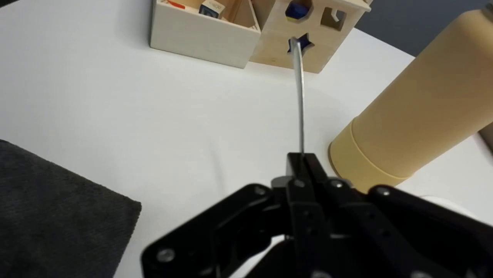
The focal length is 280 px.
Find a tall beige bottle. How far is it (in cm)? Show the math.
Location: (432, 108)
Endpoints: (400, 74), (464, 139)
Apparent span = √((464 − 400)² + (139 − 74)²) = 91 px
Actual span ≈ 8.5 cm
Distance from the camera = focal length × actual span ÷ apparent span = 280 × 8.5 ÷ 91 = 26.2 cm
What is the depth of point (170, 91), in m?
0.331
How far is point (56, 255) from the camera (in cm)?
16.1
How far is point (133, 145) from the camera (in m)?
0.270
